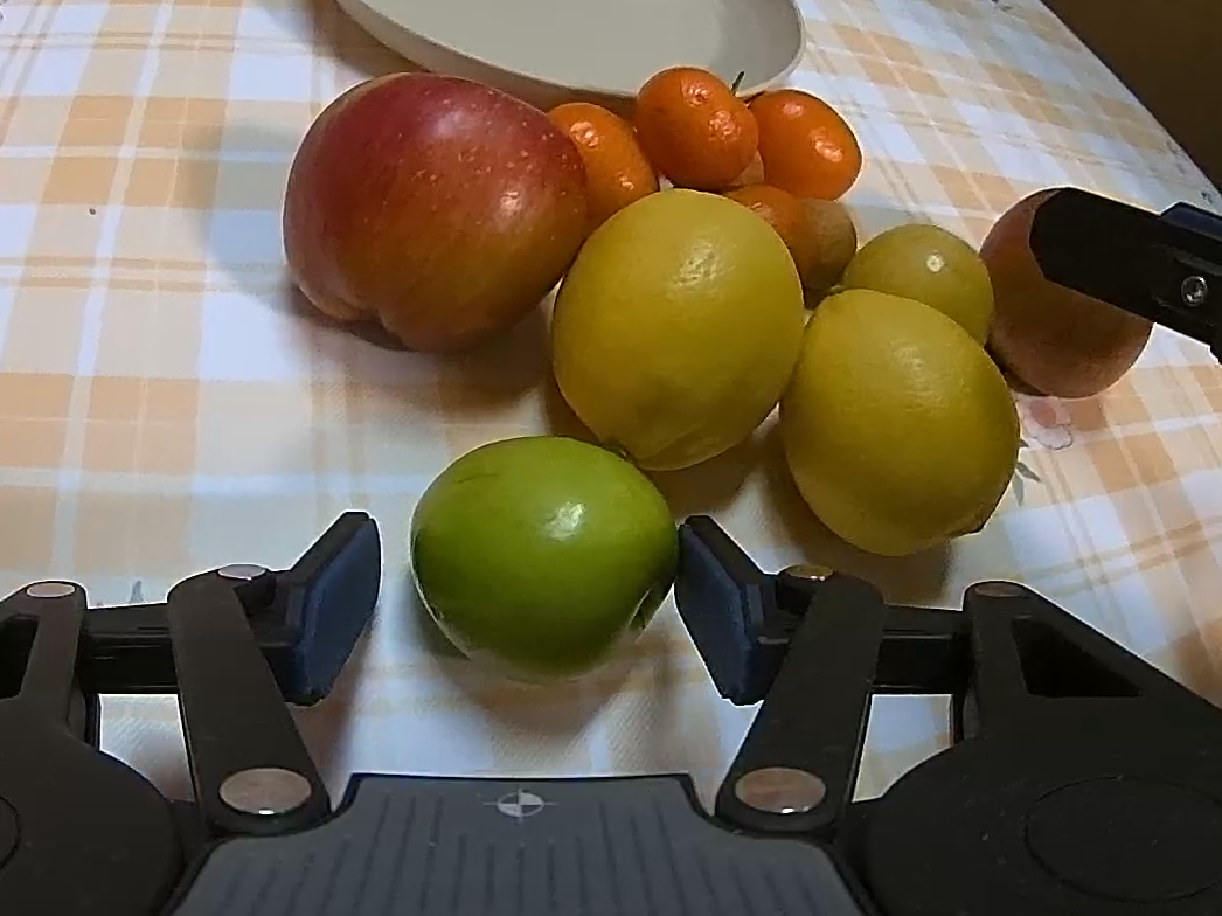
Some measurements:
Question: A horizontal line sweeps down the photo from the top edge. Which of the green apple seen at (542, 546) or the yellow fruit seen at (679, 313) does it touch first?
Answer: the yellow fruit

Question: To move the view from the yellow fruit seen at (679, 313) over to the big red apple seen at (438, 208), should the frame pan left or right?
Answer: left

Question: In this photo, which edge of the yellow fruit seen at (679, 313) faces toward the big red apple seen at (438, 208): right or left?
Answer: left

